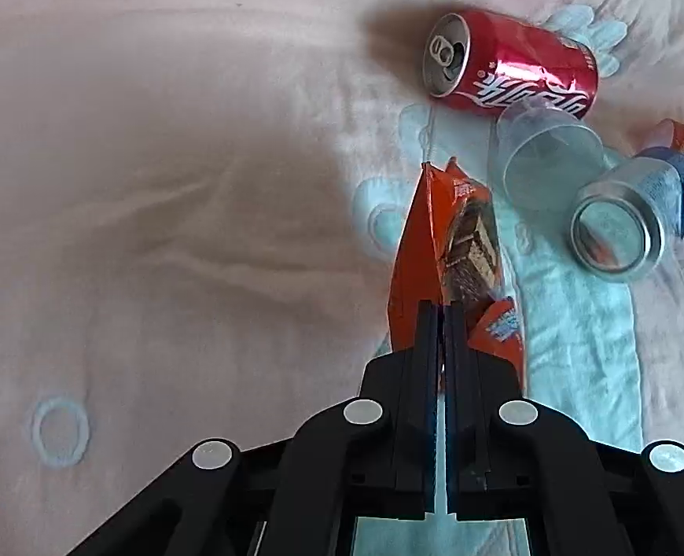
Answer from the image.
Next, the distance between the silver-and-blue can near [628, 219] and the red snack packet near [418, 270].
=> roughly 158 millimetres
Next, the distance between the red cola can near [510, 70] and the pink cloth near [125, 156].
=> roughly 214 millimetres
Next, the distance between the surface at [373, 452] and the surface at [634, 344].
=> roughly 243 millimetres
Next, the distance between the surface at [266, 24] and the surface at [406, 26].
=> roughly 88 millimetres
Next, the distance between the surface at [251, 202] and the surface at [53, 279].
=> roughly 97 millimetres
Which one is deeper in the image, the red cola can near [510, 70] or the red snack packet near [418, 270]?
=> The red cola can is the more distant one.
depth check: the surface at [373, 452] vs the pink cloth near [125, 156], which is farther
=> Looks like the pink cloth near [125, 156].
